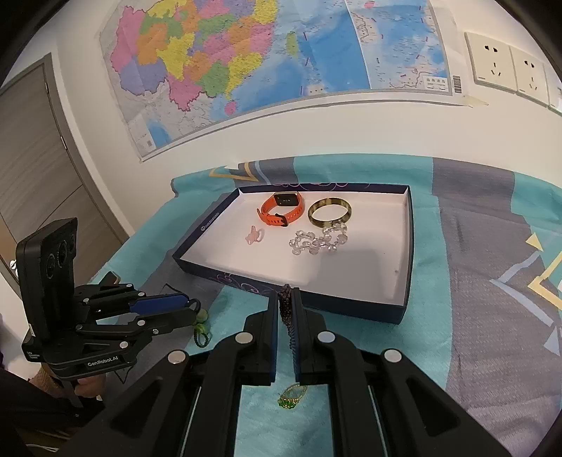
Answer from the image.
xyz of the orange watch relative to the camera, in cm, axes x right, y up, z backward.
-0.3, 7.0, -34.1
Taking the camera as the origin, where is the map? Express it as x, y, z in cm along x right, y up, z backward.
-17.4, 35.0, -34.7
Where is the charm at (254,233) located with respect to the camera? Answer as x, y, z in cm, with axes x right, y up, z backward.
-3.9, 1.3, -30.7
